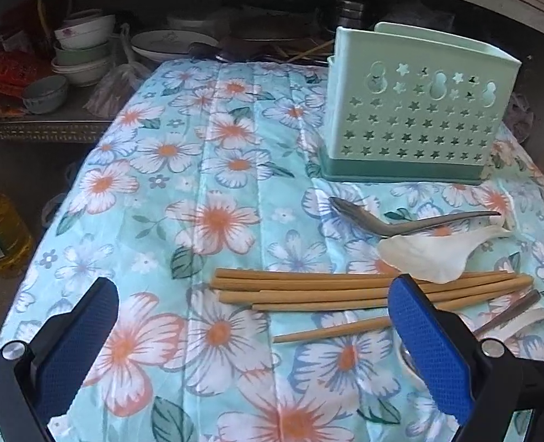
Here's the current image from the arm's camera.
(1) How far from the camera would you say point (326, 140) is? Reply in plain English.
Solution: Maybe 0.319 m.
(2) What is the depth value of point (101, 180)? Reply in plain English.
Solution: It's 0.272 m away.
(3) Estimate how far from the lens point (233, 368) is. Reply in plain English.
Solution: About 0.180 m from the camera.
(4) point (310, 242) vs point (230, 393), which is further away
Reply in plain English.
Solution: It would be point (310, 242).
(5) Quick one: depth of point (36, 175)? Reply in plain English.
Solution: Roughly 0.805 m from the viewpoint.
(6) Tell me how far into the scene point (443, 116) sits, measured from the camera. Reply in plain English.
Solution: Its depth is about 0.277 m.
(7) How long would a straight line from point (36, 175) to point (101, 180) be? Reply in plain English.
Solution: Somewhere around 0.758 m.
